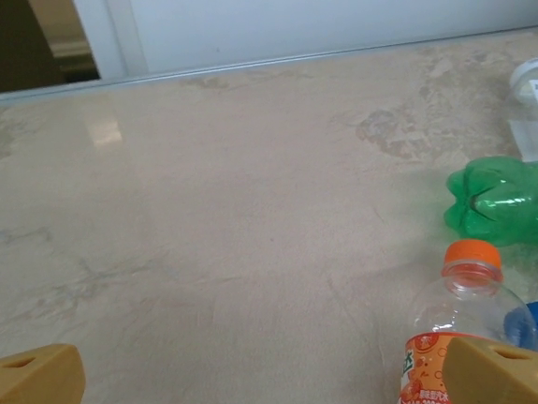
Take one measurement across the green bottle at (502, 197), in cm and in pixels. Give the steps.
True size ≈ 5.9 cm
Opposite edges: (501, 246), (503, 157)
Size in pixels = √((503 − 501)² + (246 − 157)²) = 89 px
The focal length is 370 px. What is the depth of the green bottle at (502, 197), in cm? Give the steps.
Depth = focal length × true size ÷ size in pixels = 370 × 5.9 ÷ 89 = 24.5 cm
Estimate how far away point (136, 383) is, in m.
0.211
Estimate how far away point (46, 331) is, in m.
0.232
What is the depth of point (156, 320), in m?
0.236
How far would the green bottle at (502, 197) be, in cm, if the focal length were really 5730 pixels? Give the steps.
Depth = focal length × true size ÷ size in pixels = 5730 × 5.9 ÷ 89 = 379.9 cm
